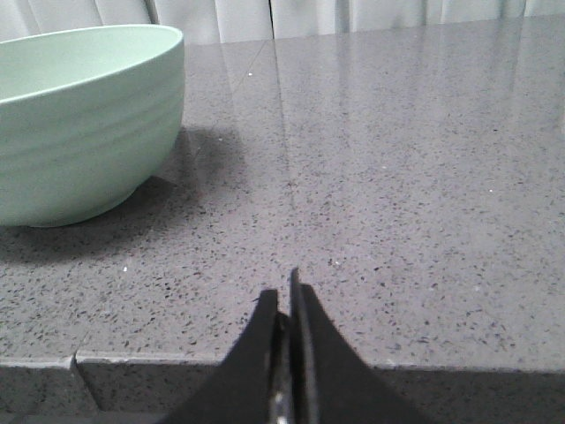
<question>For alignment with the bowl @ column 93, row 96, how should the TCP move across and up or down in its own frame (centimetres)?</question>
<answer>left by 9.3 centimetres; up by 4.4 centimetres</answer>
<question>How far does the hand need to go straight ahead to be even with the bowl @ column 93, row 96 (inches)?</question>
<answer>about 4.5 inches</answer>
